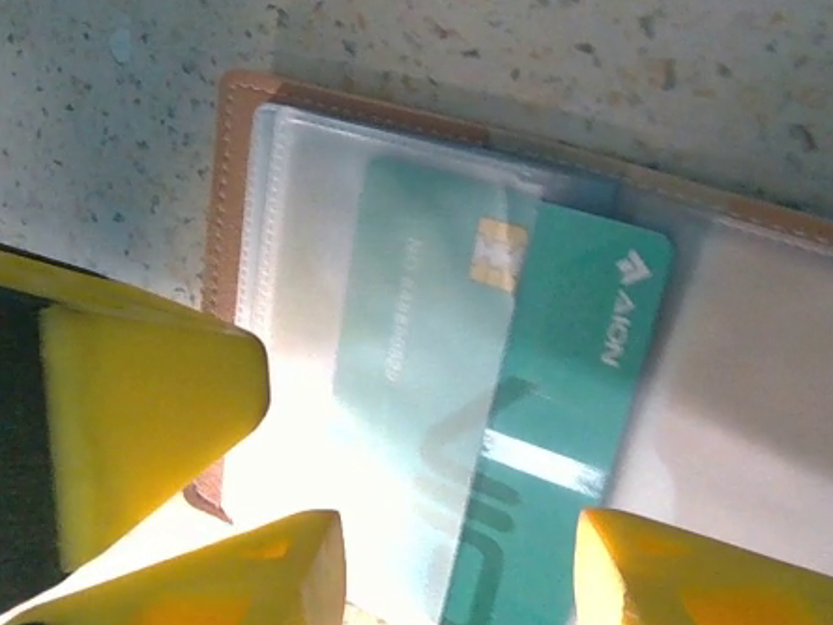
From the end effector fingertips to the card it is 3 cm.
